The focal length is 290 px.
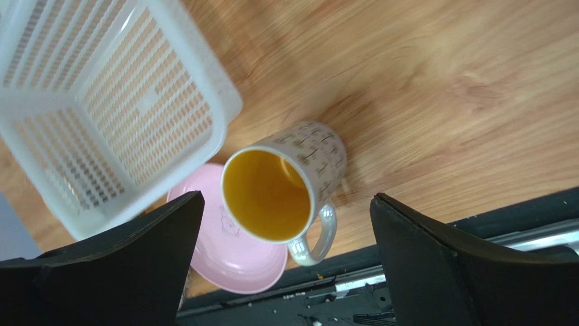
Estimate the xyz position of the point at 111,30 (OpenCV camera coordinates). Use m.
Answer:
(-0.239, -0.180, 0.395)

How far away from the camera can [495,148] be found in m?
0.267

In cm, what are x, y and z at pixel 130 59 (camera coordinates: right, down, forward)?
(-21.9, -14.5, 40.9)

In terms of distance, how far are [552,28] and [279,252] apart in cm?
35.9

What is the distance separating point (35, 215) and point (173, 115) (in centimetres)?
53.8

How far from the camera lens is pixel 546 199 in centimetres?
26.8

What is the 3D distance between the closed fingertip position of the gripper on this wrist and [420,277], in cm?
7.5

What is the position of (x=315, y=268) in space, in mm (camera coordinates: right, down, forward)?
(41, 150, 412)

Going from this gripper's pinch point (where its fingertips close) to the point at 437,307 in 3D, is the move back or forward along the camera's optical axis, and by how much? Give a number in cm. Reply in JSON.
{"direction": "back", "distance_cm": 6.8}

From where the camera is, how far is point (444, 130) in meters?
0.280

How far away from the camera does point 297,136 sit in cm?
26.4

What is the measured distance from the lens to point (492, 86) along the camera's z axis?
0.835 feet

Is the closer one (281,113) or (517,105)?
(517,105)

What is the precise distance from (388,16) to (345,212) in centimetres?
21.3

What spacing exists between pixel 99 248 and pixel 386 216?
0.102 meters

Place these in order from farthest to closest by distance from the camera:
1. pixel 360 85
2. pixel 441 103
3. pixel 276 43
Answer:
pixel 276 43
pixel 360 85
pixel 441 103

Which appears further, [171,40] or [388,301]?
[388,301]

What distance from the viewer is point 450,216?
301mm

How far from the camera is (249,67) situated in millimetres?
343

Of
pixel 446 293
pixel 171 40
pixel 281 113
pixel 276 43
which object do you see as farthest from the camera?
pixel 281 113

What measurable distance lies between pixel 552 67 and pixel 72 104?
0.616 metres

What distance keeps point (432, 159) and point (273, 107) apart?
181 millimetres

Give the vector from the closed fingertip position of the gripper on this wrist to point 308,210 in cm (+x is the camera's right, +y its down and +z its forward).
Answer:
(2.3, 2.9, 13.1)

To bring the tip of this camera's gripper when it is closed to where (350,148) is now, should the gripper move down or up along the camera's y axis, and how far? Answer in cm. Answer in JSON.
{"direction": "up", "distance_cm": 3.2}

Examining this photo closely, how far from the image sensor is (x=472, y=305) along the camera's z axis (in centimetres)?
6.6

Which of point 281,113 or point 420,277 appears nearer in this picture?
point 420,277

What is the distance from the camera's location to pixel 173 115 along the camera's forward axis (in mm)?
405
